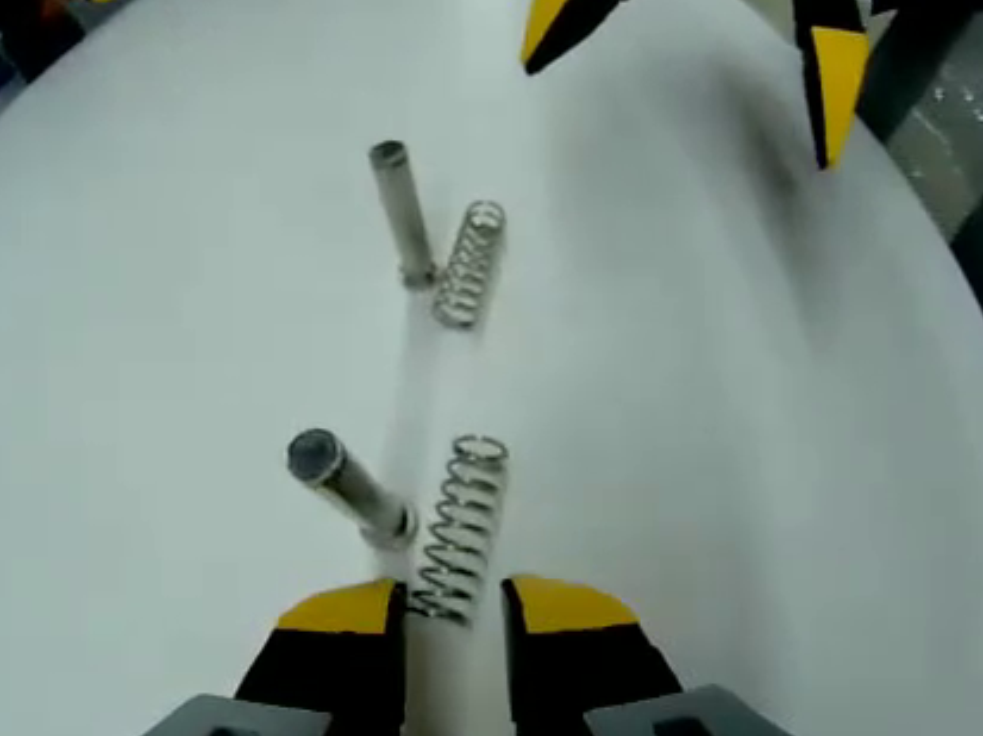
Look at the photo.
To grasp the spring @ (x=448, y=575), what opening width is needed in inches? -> Around 0.7 inches
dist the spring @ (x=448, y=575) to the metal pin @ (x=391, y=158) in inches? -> Around 4.7 inches
